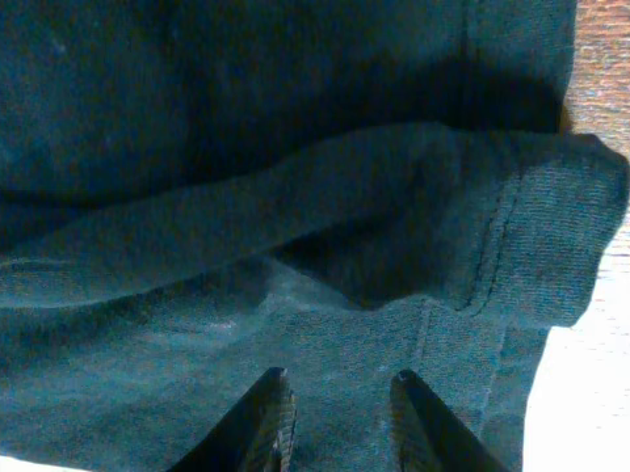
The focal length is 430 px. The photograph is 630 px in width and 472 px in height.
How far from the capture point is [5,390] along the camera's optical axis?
0.504 ft

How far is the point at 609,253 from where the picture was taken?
106 mm

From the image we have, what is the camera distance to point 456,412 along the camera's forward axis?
0.421 feet

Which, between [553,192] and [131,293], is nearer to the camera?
[553,192]

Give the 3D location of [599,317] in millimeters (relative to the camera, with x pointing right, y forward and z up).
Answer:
(78, 112, -23)

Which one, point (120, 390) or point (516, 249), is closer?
point (516, 249)

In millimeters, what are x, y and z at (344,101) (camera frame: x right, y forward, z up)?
(7, 104, 33)

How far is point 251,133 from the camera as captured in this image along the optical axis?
0.364 feet

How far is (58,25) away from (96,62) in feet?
0.040

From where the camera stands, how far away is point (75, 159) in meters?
0.123

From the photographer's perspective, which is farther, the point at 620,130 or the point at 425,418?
the point at 620,130

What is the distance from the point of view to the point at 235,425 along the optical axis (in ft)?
0.220

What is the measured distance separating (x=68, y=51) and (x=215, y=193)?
5.2cm

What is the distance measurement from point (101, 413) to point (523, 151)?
0.523ft

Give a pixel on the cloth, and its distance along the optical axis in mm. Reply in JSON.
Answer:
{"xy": [120, 131], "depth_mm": 118}

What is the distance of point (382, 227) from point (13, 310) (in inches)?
4.93

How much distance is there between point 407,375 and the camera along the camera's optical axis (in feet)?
0.283

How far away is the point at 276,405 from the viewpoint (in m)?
0.083
